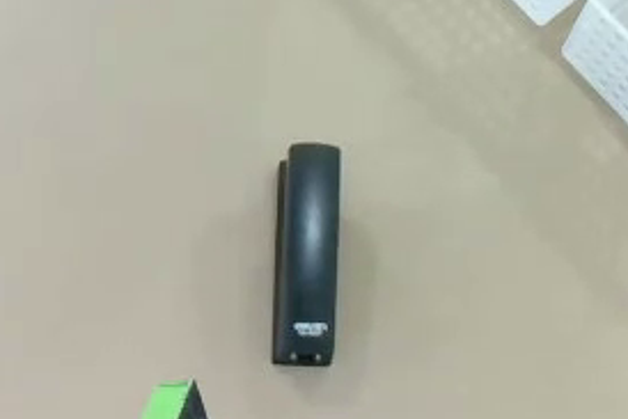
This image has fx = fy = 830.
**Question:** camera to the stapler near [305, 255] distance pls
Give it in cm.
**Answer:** Roughly 42.1 cm.

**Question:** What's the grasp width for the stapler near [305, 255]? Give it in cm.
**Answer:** Around 3.3 cm, I'd say.

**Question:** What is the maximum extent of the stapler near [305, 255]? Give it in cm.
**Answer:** Best guess, 11.6 cm.

